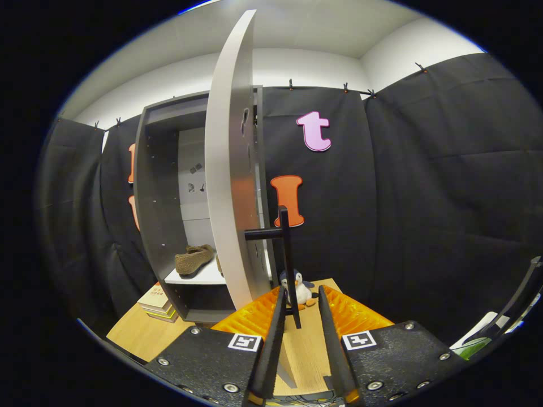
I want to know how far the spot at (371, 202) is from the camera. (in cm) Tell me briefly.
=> Looks like 90.2 cm.
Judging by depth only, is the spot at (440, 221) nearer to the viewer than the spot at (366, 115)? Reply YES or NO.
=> YES
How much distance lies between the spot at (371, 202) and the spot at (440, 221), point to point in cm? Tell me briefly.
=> ~40.2 cm
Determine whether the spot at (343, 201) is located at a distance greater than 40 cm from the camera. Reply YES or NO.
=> YES
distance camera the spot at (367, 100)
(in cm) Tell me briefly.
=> I'd estimate 85.2 cm.
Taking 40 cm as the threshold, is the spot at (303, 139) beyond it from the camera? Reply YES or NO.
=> YES
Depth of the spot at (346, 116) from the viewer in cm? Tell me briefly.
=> Maybe 86.0 cm.
